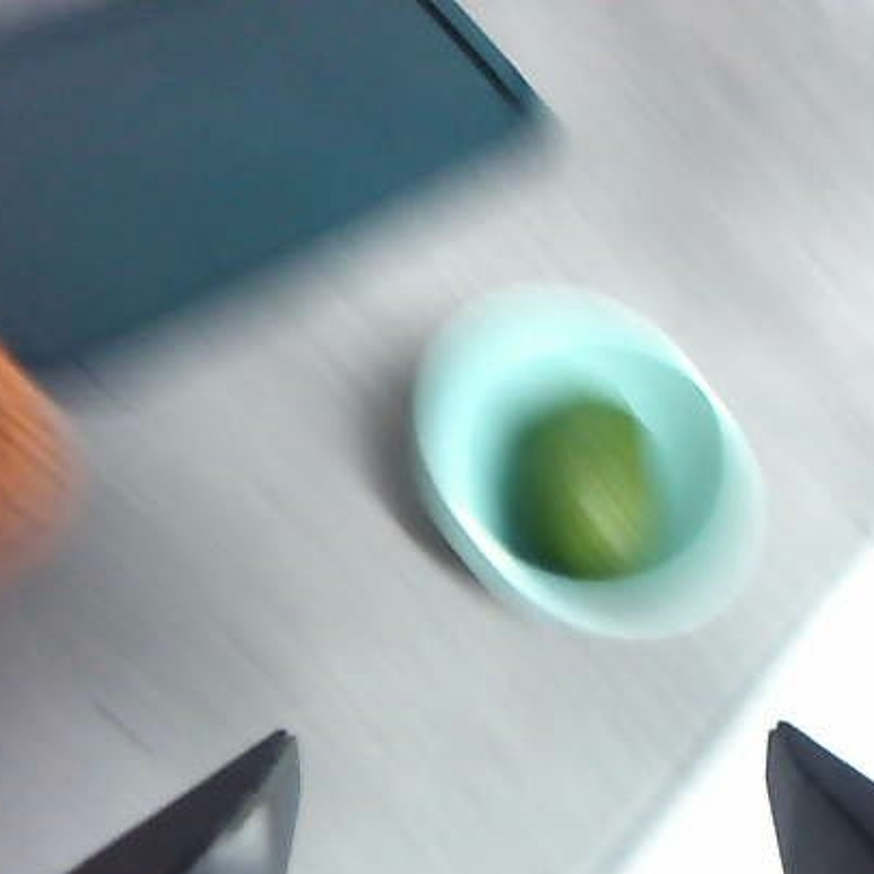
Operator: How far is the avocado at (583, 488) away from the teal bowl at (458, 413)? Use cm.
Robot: 5.8 cm
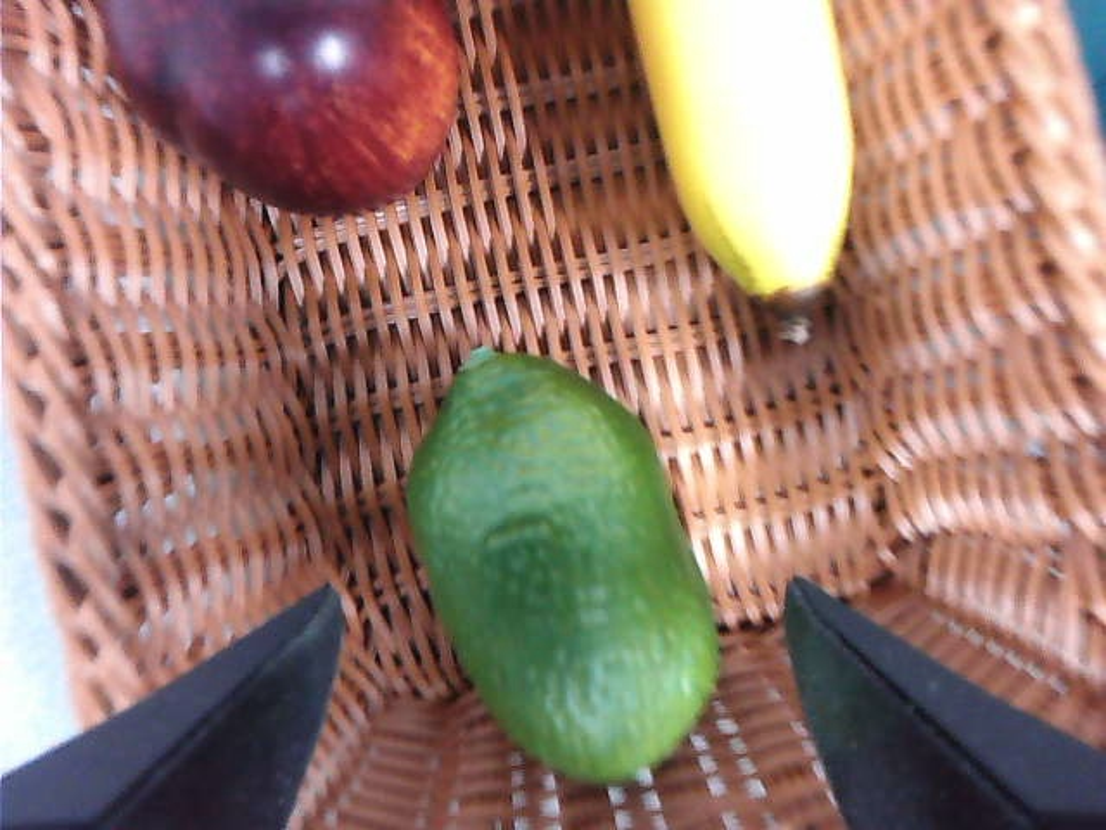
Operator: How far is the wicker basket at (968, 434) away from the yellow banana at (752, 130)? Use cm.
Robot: 7.6 cm
